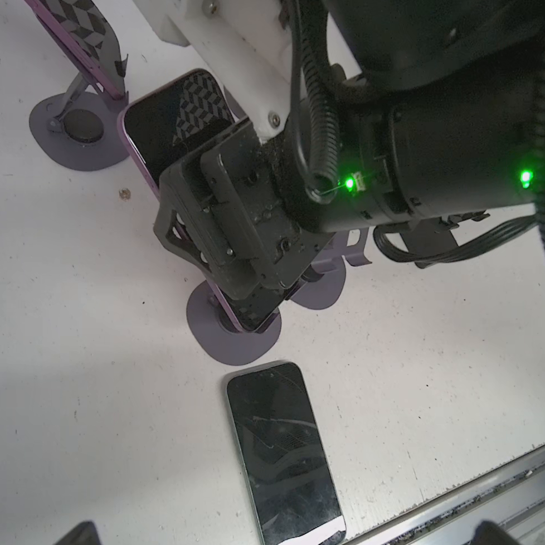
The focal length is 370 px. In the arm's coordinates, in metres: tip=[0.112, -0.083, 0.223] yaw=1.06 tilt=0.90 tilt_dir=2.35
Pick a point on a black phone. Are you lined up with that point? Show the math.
Black phone: pixel (288, 475)
Going straight down, the gripper lands at: (179, 498)
Offset right in the image ~ 0.087 m
Offset up in the image ~ 0.016 m
Image right, in the arm's axes = (cos(yaw), sin(yaw)) = (cos(1.06), sin(1.06)) = (0.489, 0.872)
Image up, in the arm's axes = (-sin(yaw), cos(yaw)) = (-0.872, 0.489)
Move = offset right * image right + offset up * image up = 0.087 * (0.489, 0.872) + 0.016 * (-0.872, 0.489) = (0.029, 0.084) m
Target = tip + move = (0.112, -0.083) + (0.029, 0.084) = (0.141, 0.001) m
Distance to move = sqrt(0.029**2 + 0.084**2) = 0.089 m
Lined up (within 0.02 m)? 0.089 >= 0.02, so no
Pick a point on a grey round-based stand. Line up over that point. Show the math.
Grey round-based stand: pixel (236, 348)
Going straight down, the gripper lands at: (179, 498)
Offset right in the image ~ 0.041 m
Offset up in the image ~ 0.115 m
Image right, in the arm's axes = (cos(yaw), sin(yaw)) = (cos(1.06), sin(1.06)) = (0.489, 0.872)
Image up, in the arm's axes = (-sin(yaw), cos(yaw)) = (-0.872, 0.489)
Move = offset right * image right + offset up * image up = 0.041 * (0.489, 0.872) + 0.115 * (-0.872, 0.489) = (-0.080, 0.092) m
Target = tip + move = (0.112, -0.083) + (-0.080, 0.092) = (0.032, 0.009) m
Distance to move = sqrt((-0.080)**2 + 0.092**2) = 0.122 m
Lined up already (within 0.02 m)? 0.122 >= 0.02, so no
